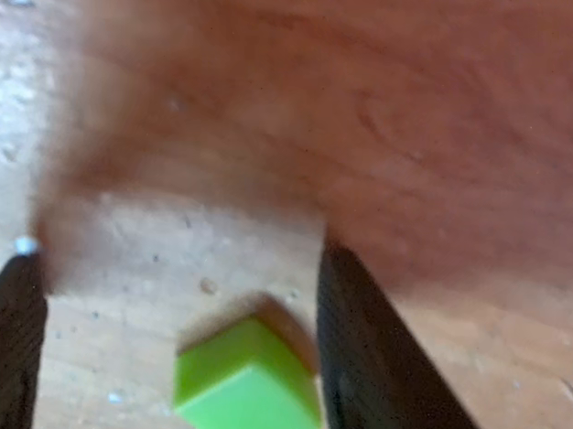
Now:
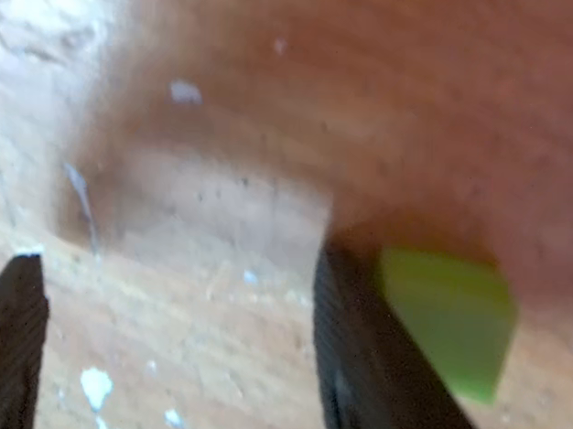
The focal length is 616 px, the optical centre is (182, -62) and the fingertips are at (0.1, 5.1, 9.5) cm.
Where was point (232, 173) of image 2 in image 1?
[83, 309]
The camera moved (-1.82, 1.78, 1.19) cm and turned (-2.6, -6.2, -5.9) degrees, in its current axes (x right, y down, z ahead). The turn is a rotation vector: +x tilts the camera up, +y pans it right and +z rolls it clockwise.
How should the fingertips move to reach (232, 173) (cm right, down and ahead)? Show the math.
Match in image 1: (83, 309)
Lens distortion: small
Without the rotation = (83, 309) rotated by (2.6, 6.2, 5.9) degrees = (117, 259)
Shift in x = 117 - 232 = -115 px
Pixels from centre = 117 - 182 = -65 px
Depth = (focal length * move right - pixels from centre * move ahead) / shift = (616 * (-1.82) - (-65) * 1.19) / (-115) = (-1121.12 - (-77.35)) / (-115) = -1043.77 / (-115) = 9.1 cm
Right of the camera ~ 0.7 cm
Down from the camera ~ 3.2 cm
From the fingertips = (right, down, depth) - fingertips = (0.7, 3.2, 9.1) - (0.1, 5.1, 9.5) = (0.6, -1.9, -0.4) cm
Between the fingers? no
